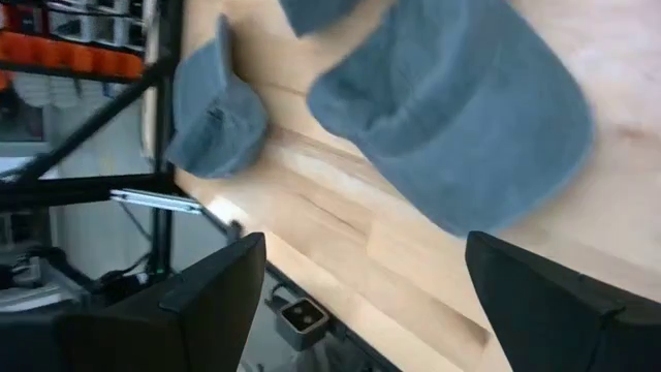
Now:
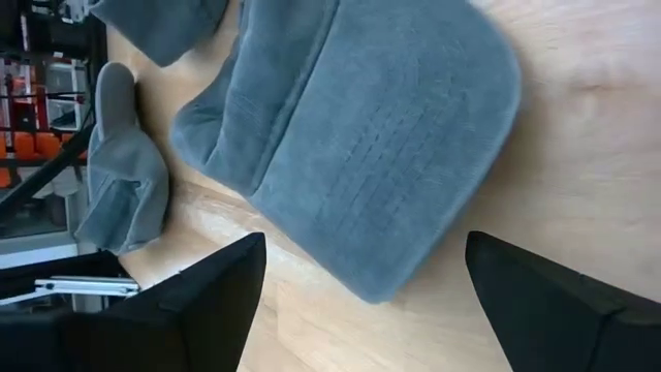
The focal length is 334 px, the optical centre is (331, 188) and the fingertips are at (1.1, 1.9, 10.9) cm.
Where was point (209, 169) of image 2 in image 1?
[370, 138]
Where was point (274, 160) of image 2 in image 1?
[427, 146]
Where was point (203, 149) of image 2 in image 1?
[363, 121]
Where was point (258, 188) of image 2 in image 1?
[402, 156]
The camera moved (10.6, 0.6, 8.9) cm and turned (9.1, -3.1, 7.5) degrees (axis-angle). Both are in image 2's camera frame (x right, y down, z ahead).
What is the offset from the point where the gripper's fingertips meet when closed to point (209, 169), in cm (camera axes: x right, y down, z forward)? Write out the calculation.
Match in image 1: (370, 138)
Lens distortion: small
With the camera's turn undone = (370, 138) rotated by (-9.1, 3.1, -7.5) degrees = (384, 185)
Disparity in x = 384 − 209 = 175 px
Pixels from centre = 384 − 331 = 53 px
Depth = (focal length × move right − pixels from centre × move ahead) / disparity = (334 × 10.6 − 53 × 8.9) / 175 = (3540.4 − 471.7) / 175 = 3068.7 / 175 = 17.5 cm
Right of the camera = (x − centre x) × depth / focal length = (209 − 331) × 17.5 / 334 = -6.4 cm
Down from the camera = (y − centre y) × depth / focal length = (169 − 188) × 17.5 / 334 = -1.0 cm
From the fingertips = (right, down, depth) − fingertips = (-6.4, -1.0, 17.5) − (1.1, 1.9, 10.9) = (-7.5, -2.9, 6.6) cm
Would the fingertips close on that exact spot? no
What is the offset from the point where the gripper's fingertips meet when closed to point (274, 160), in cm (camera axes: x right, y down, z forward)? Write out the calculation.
Match in image 1: (427, 146)
Lens distortion: small
With the camera's turn undone = (427, 146) rotated by (-9.1, 3.1, -7.5) degrees = (443, 185)
Disparity in x = 443 − 274 = 169 px
Pixels from centre = 443 − 331 = 112 px
Depth = (focal length × move right − pixels from centre × move ahead) / disparity = (334 × 10.6 − 112 × 8.9) / 169 = (3540.4 − 996.8) / 169 = 2543.6 / 169 = 15.1 cm
Right of the camera = (x − centre x) × depth / focal length = (274 − 331) × 15.1 / 334 = -2.6 cm
Down from the camera = (y − centre y) × depth / focal length = (160 − 188) × 15.1 / 334 = -1.3 cm
From the fingertips = (right, down, depth) − fingertips = (-2.6, -1.3, 15.1) − (1.1, 1.9, 10.9) = (-3.7, -3.2, 4.2) cm
Would the fingertips close on that exact spot? no
